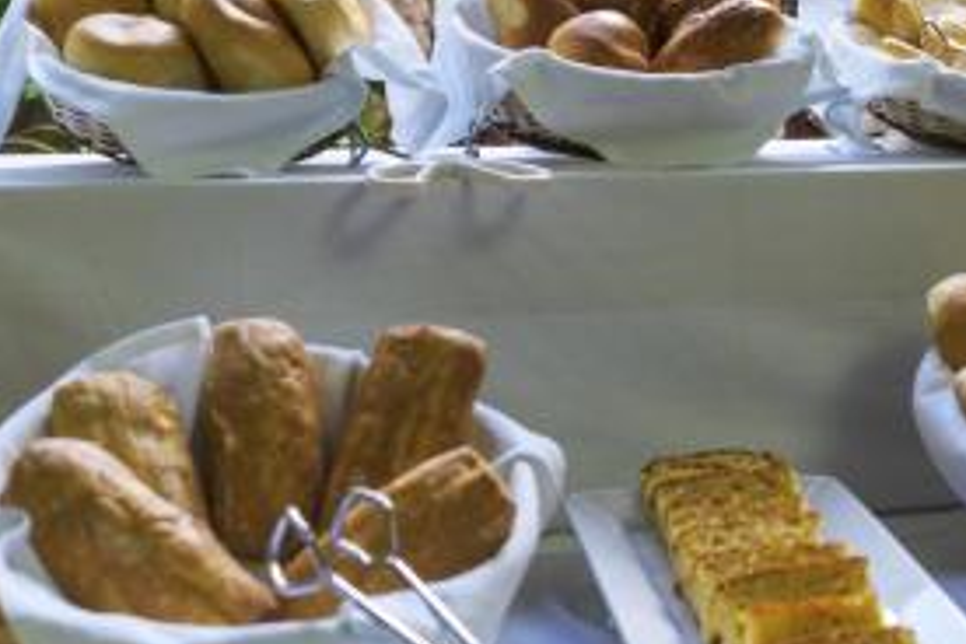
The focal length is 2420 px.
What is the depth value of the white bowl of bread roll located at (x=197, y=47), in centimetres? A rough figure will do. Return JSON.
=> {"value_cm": 157}
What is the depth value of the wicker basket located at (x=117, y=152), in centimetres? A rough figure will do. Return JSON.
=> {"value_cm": 161}
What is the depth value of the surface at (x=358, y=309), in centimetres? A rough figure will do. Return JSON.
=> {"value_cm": 159}
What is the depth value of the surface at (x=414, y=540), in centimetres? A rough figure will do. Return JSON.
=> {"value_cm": 128}
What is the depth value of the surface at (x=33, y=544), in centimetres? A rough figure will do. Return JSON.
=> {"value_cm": 124}
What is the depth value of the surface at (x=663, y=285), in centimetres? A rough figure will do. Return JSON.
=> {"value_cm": 165}
